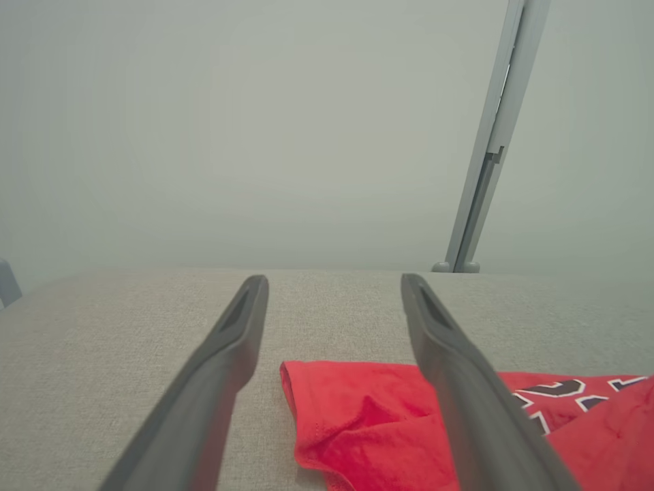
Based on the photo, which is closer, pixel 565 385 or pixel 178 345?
pixel 565 385

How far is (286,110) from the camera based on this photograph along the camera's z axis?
0.610m

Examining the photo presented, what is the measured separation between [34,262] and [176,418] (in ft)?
2.834

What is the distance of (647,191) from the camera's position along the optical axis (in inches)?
28.04

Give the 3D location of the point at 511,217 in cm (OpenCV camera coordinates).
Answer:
(41.4, -6.2, 73.6)

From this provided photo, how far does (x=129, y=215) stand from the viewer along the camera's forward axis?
66.9 cm

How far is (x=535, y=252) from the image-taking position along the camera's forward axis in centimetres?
77.8

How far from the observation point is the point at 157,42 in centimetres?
54.8

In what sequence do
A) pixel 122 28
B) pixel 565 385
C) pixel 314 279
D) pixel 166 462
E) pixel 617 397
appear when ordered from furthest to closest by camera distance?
pixel 122 28
pixel 314 279
pixel 565 385
pixel 617 397
pixel 166 462

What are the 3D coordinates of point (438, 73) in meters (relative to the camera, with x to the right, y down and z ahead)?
(0.199, -0.307, 0.598)

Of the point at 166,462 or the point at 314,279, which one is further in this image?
the point at 314,279

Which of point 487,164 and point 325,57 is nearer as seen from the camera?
point 325,57

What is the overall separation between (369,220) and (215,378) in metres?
0.660

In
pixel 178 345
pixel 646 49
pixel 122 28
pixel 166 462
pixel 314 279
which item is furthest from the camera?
pixel 646 49

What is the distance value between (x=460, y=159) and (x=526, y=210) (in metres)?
0.208

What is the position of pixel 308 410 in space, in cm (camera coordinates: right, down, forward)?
(-1.1, 10.4, 20.5)

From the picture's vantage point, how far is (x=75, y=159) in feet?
2.019

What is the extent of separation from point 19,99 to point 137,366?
57.3cm

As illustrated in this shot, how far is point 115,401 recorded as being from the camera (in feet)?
0.803

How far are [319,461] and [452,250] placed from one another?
0.658 meters

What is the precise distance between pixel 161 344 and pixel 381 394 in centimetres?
20.1

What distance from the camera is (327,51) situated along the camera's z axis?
57.3cm

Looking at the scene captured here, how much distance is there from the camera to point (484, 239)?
76.2 cm
